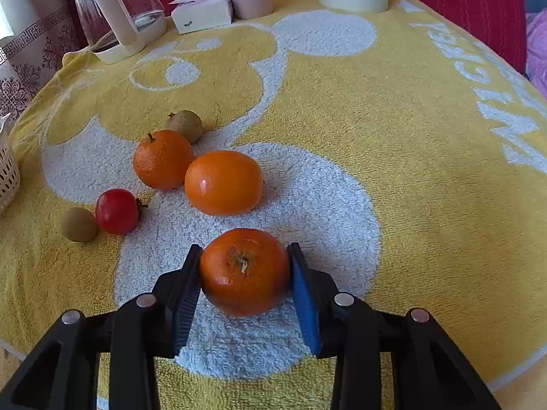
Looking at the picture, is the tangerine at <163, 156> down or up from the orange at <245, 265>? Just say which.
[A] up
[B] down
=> A
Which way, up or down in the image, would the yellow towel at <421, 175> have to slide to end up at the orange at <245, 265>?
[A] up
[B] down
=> B
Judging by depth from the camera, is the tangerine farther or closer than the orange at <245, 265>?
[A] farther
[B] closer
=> A
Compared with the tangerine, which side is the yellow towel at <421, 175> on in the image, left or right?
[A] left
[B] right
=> B
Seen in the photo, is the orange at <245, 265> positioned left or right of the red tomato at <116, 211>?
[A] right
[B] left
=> A
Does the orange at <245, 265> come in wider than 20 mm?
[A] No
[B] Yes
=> B
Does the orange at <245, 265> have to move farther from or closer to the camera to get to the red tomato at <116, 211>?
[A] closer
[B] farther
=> B
